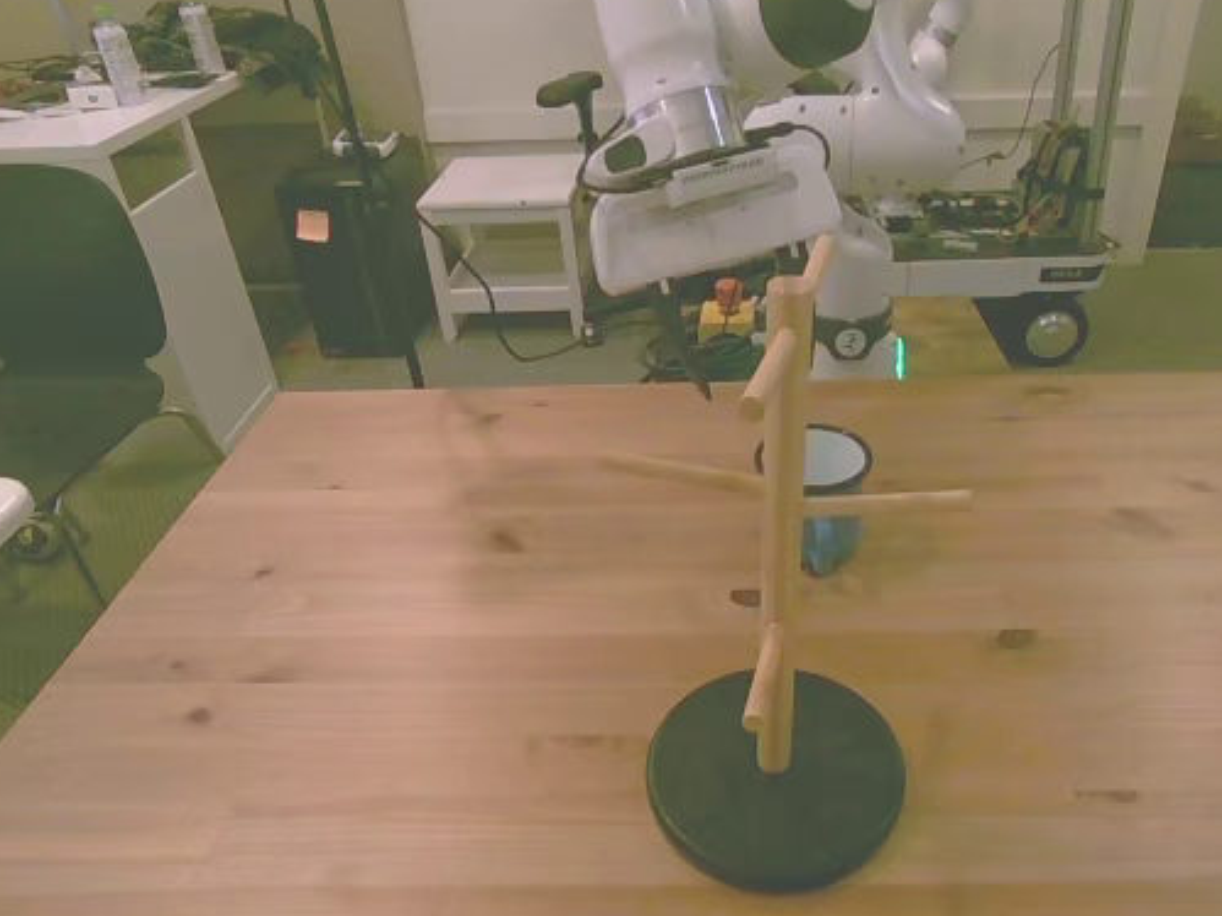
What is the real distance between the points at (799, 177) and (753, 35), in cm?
11.3
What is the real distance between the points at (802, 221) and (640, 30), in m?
0.186
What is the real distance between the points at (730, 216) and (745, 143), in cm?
5.7
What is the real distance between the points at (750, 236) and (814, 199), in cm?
6.0
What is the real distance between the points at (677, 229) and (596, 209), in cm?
6.4
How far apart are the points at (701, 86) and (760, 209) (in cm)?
10.1
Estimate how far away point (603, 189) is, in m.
0.729
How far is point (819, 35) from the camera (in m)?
0.722
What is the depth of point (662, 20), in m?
0.712
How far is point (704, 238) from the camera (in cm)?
75.1
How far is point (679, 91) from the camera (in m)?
0.719
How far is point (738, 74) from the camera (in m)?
0.779
